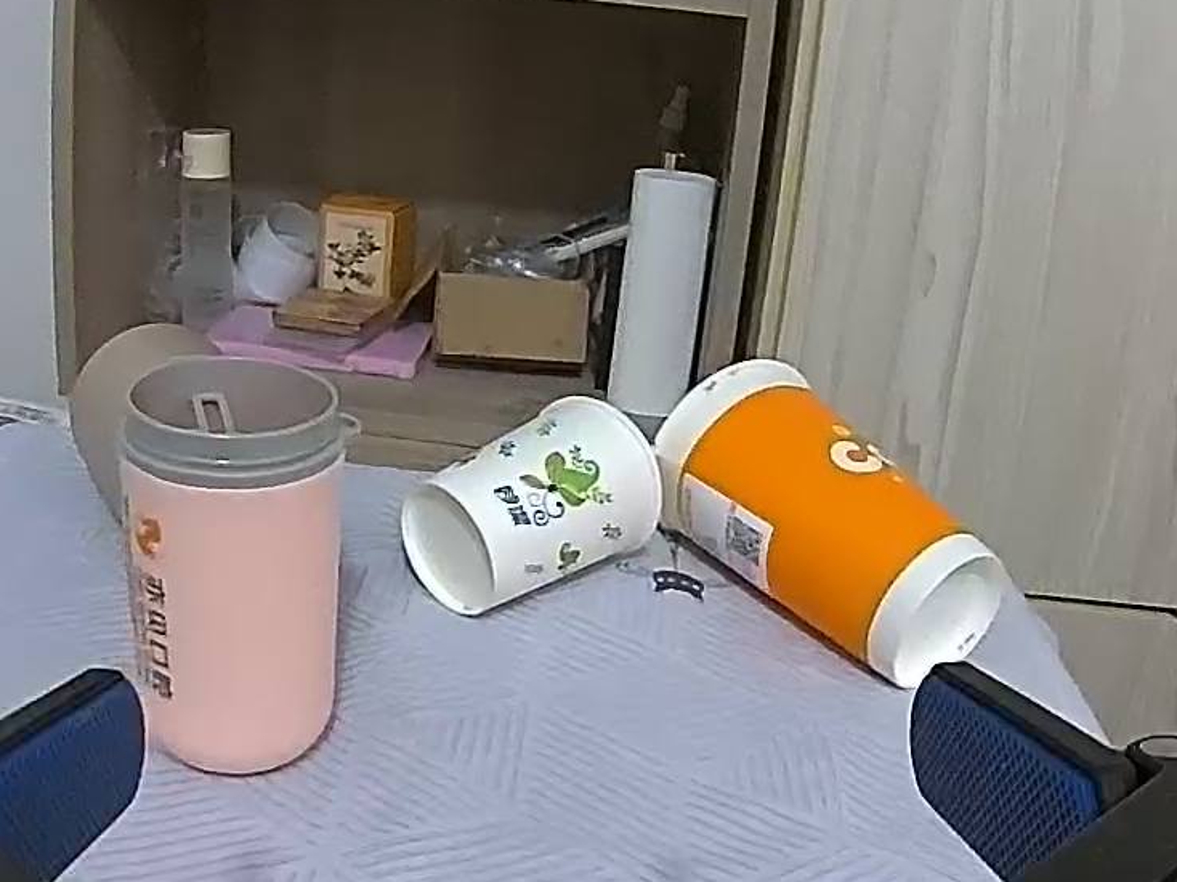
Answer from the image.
Prompt: After turning this image a quarter turn clockwise, is the orange cup near <836, 533> above or below the pink cup near <230, 581>?
Response: below

Prompt: If the gripper were lined up over the orange cup near <836, 533> but meant to reach the pink cup near <230, 581>, which way should it shift in the image, right or left?
Response: left

